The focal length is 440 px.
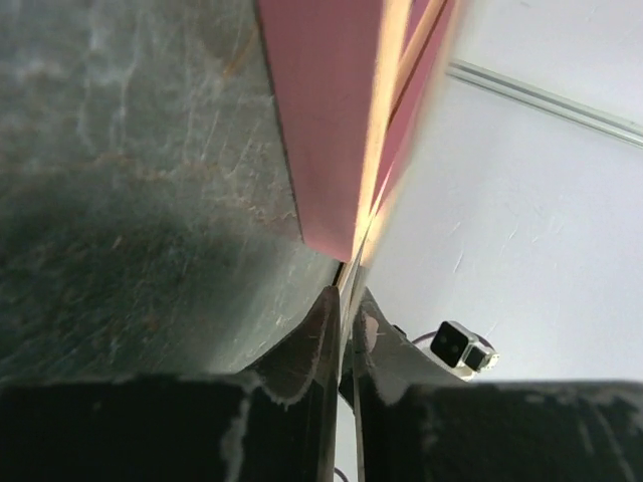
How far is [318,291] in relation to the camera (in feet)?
0.90

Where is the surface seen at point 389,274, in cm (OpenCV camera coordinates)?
(13.3, 6.6, 84.0)

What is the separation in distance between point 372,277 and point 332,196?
2.412ft

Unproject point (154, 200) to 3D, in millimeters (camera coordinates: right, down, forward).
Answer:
(-24, -6, 63)

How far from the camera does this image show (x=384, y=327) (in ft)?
0.34

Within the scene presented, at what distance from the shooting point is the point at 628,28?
59.7cm

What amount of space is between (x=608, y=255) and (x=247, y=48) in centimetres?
91.9

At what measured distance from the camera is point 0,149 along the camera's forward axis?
3.8 centimetres

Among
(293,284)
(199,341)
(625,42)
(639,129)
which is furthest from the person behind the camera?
(639,129)

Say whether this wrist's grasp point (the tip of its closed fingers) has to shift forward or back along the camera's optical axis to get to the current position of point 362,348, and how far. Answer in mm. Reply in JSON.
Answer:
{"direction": "back", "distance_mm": 58}

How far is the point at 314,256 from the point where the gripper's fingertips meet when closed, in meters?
0.07

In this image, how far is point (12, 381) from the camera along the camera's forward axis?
0.05 m

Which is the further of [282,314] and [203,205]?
[282,314]

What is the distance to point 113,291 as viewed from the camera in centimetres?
6.2

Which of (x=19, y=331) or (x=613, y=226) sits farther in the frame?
(x=613, y=226)

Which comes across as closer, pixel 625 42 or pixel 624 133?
pixel 625 42

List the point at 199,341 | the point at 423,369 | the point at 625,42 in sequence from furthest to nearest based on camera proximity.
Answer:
the point at 625,42 > the point at 199,341 > the point at 423,369

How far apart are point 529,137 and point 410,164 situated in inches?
9.69

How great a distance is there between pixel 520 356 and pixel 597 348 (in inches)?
5.63

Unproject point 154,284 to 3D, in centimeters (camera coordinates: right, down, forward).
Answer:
(-2.7, 0.7, 7.3)

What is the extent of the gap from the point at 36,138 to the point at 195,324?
6.3 centimetres

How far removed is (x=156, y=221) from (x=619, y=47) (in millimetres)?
804

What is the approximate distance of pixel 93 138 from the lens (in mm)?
48

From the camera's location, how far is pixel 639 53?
63.1cm

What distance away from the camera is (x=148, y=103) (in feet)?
0.18

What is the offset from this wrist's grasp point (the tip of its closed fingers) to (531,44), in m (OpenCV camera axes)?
(0.350, -0.354, 0.565)

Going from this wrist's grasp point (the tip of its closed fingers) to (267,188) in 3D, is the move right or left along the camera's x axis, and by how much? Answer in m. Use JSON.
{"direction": "left", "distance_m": 0.021}
